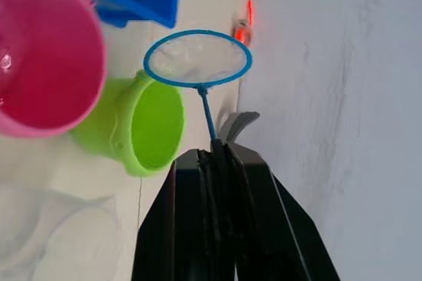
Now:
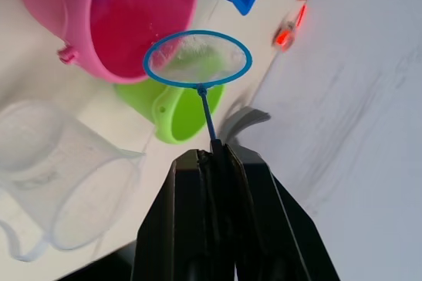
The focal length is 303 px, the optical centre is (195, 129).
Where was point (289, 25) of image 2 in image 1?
[241, 22]
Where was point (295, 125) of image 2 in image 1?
[287, 113]
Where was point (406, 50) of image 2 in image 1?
[360, 2]
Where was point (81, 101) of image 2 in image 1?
[47, 167]
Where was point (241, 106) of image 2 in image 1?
[228, 114]
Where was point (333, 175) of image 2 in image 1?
[344, 147]
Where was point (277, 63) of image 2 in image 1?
hidden
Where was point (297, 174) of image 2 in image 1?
[309, 159]
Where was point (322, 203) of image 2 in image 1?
[346, 178]
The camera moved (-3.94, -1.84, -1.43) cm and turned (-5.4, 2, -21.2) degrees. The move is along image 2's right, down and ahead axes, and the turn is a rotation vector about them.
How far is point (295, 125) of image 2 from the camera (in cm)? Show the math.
Same point in image 1: (287, 113)
Lens distortion: small
With the camera's turn undone = (287, 113) rotated by (5.4, -2, 21.2) degrees = (281, 117)
Parallax in x = 281 - 295 = -14 px
Pixels from centre = 281 - 195 = 86 px
Depth = (focal length * move right - pixels from centre * move ahead) / parallax = (303 * (-3.94) - 86 * (-1.43)) / (-14) = (-1193.82 - (-122.98)) / (-14) = -1070.84 / (-14) = 76.5 cm
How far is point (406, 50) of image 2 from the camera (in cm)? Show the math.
Same point in image 1: (360, 2)
Lens distortion: small
With the camera's turn undone = (360, 2) rotated by (5.4, -2, 21.2) degrees = (392, 39)
Parallax in x = 392 - 406 = -14 px
Pixels from centre = 392 - 195 = 197 px
Depth = (focal length * move right - pixels from centre * move ahead) / parallax = (303 * (-3.94) - 197 * (-1.43)) / (-14) = (-1193.82 - (-281.71)) / (-14) = -912.11 / (-14) = 65.2 cm
